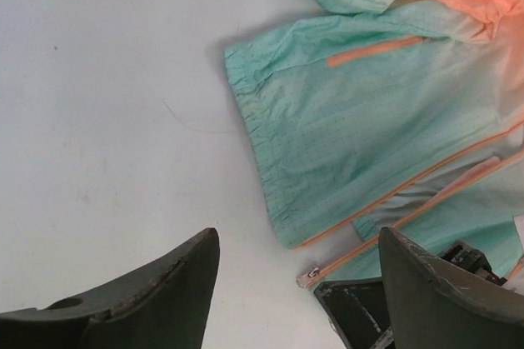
Does the end effector need a leftward or rightward shift to align with the teal hem @ (262, 154)?
(A) left
(B) right
A
In a straight line, how far is the slider @ (308, 278) from the fingertips?
(A) 0.217 m
(B) 0.126 m
A
What is the depth gap between the gripper fingertips and the teal hem @ (262, 154), along the approach direction only?
(A) 0.119 m
(B) 0.084 m
(C) 0.060 m
(D) 0.168 m
D
